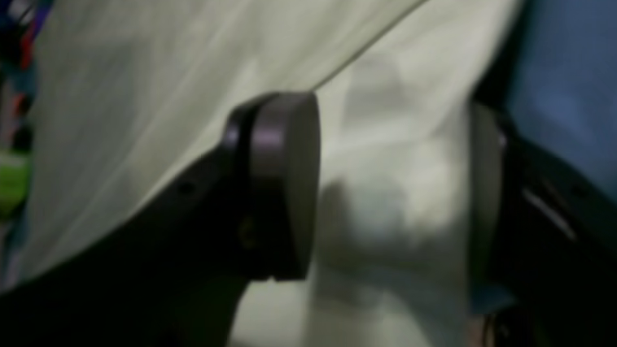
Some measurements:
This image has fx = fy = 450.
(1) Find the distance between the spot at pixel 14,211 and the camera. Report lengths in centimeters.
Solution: Somewhere near 69.4 centimeters.
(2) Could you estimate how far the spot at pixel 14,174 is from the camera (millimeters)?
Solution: I'd estimate 665 millimeters.
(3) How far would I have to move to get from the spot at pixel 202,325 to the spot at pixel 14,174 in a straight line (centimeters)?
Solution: 68.9 centimeters
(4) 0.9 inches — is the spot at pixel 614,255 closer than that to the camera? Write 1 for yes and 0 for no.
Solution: 0
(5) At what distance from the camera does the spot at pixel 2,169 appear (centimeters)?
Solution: Estimated at 65.9 centimeters.
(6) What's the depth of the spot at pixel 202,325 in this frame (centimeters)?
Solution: Roughly 8.2 centimeters from the viewpoint.
